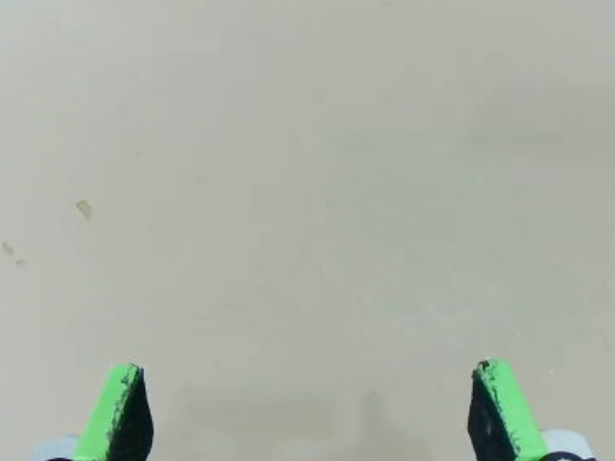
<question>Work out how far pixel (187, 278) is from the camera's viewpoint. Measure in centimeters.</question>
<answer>I'd say 33.7 cm.</answer>
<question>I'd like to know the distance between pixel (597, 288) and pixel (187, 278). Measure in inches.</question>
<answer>Estimated: 9.3 in.</answer>
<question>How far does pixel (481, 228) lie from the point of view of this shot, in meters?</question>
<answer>Approximately 0.330 m.</answer>
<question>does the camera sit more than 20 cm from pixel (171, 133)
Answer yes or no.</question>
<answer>Yes.</answer>
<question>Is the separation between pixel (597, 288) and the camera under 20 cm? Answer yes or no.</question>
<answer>No.</answer>
